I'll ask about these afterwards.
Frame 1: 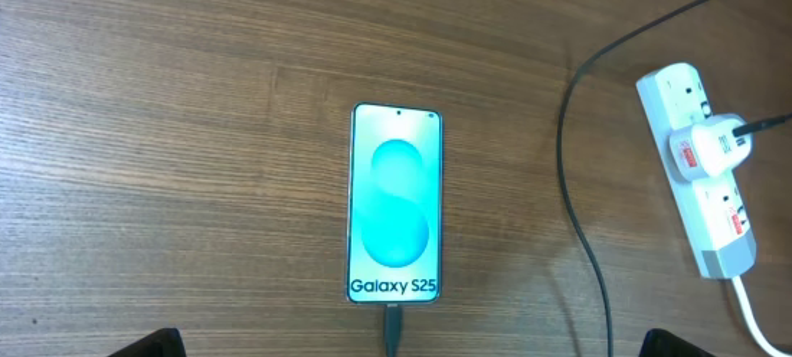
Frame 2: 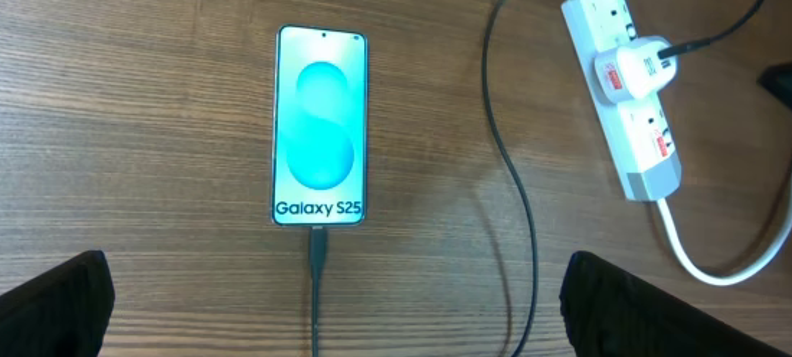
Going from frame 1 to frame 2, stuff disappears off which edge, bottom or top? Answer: top
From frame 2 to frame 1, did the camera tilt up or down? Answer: up
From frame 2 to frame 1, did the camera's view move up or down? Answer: up
